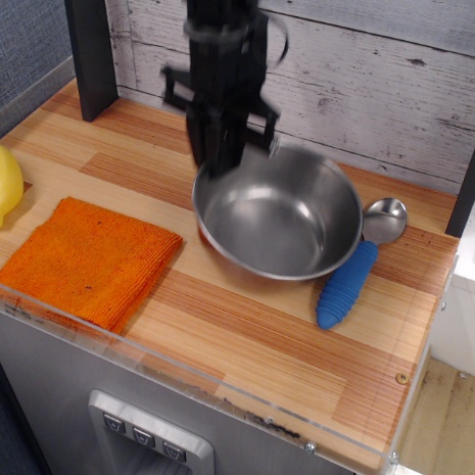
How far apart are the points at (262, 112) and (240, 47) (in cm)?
4.3
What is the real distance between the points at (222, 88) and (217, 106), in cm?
3.4
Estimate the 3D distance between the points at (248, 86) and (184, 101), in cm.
5.1
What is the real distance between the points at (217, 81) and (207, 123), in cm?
4.4
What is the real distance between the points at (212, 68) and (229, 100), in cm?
2.3
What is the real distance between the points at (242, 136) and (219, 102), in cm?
2.7
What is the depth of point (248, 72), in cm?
40.7
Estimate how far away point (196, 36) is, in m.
0.37
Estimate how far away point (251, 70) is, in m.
0.41
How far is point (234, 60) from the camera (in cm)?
39.1
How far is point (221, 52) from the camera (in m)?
0.38
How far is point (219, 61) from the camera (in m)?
0.38
